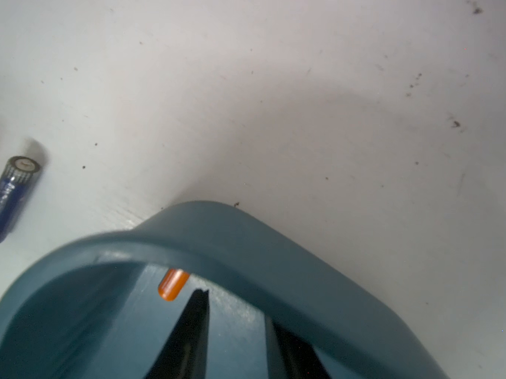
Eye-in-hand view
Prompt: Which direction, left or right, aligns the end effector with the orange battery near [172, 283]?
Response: left

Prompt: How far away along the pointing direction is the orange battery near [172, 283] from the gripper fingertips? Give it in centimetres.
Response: 2.1 centimeters

